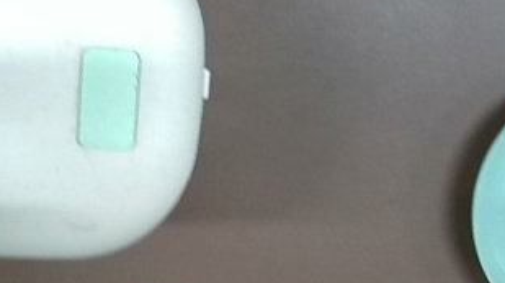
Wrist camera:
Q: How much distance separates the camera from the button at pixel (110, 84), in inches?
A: 10.7 in
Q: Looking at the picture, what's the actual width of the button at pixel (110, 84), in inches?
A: 1.0 in
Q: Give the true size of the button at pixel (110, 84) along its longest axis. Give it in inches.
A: 1.7 in
